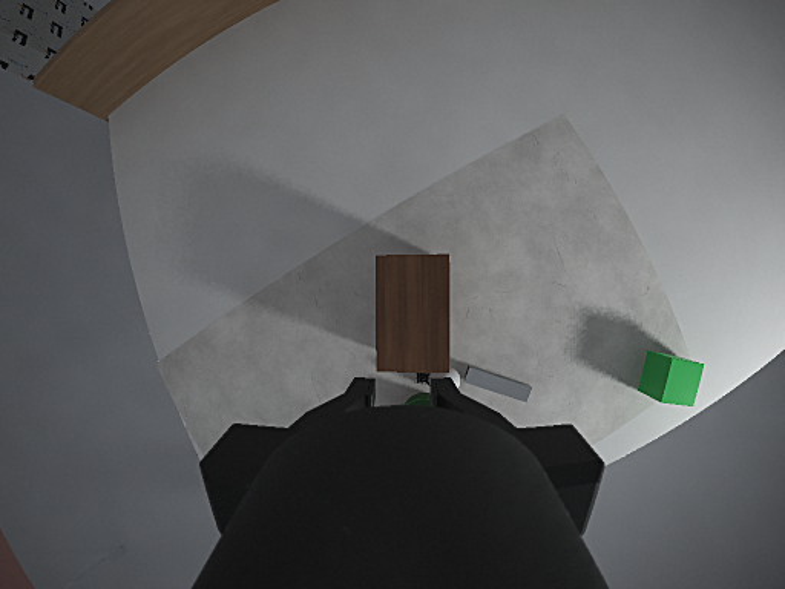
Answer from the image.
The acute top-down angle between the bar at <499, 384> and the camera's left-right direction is 19°.
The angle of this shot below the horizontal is 83°.
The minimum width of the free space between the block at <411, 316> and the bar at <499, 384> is 2.4 cm.
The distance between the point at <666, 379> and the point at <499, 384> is 17.6 cm.
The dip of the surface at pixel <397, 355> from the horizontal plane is 0°.
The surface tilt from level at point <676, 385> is 0°.
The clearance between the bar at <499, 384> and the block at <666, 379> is 13.3 cm.
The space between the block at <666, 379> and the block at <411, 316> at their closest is 22.4 cm.
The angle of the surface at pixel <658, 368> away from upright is 0°.
